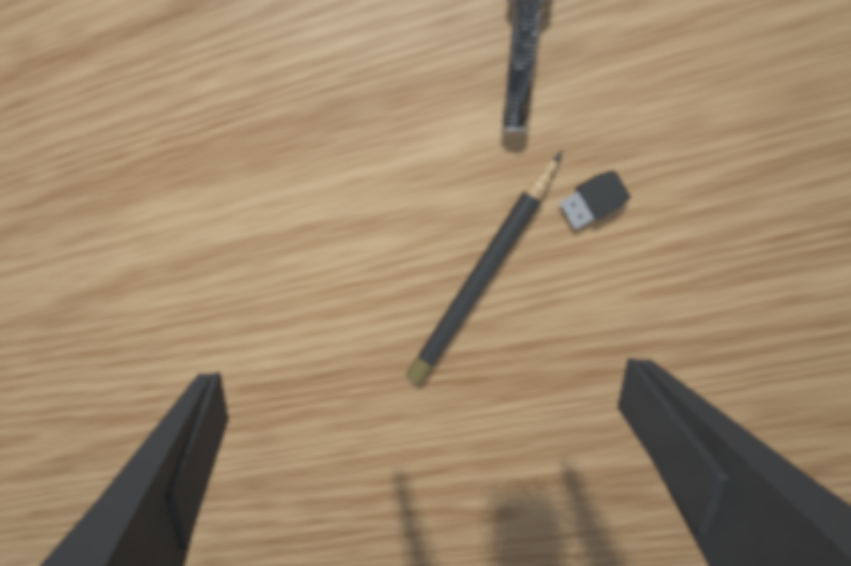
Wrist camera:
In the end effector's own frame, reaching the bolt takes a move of 56 millimeters to the right, 59 millimeters up and 152 millimeters forward.
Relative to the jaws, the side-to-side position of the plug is 91 millimeters to the right.
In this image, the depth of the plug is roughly 229 millimeters.
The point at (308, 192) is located 171 millimeters from the end effector's fingertips.
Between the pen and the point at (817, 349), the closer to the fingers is the pen.
